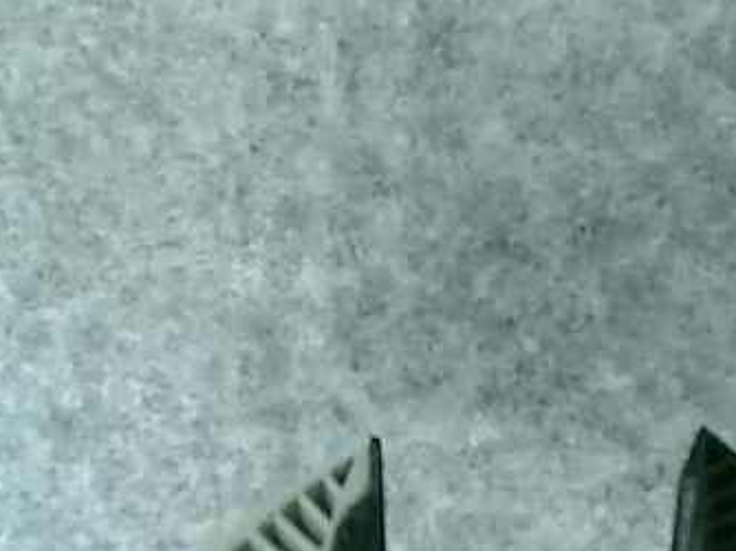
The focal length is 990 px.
Operator: For this image, determine the depth of the spot at pixel x=135, y=342. Give it in millimetres.
Robot: 149
Operator: In this picture, how far from the camera is the spot at pixel x=712, y=239? Give it in millimetres.
Robot: 134
Operator: Find the depth of the spot at pixel x=137, y=58. Give it in millimetres.
Robot: 142
Operator: Q: distance between the spot at pixel x=712, y=239 and the spot at pixel x=554, y=188? Give it in millimetres.
Robot: 23
Operator: Estimate depth: the spot at pixel x=247, y=307. Give it in millimetres.
Robot: 146
